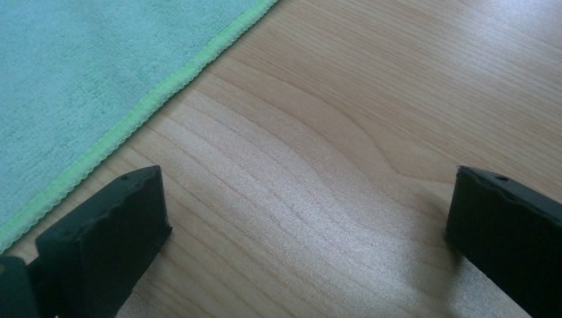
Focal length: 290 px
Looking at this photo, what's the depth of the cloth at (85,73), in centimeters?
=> 13cm
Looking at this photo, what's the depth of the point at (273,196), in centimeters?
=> 10cm
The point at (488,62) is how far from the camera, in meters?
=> 0.13m
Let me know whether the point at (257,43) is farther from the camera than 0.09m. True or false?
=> true
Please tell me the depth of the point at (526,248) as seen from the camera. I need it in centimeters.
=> 6cm
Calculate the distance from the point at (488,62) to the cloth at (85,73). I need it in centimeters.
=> 18cm
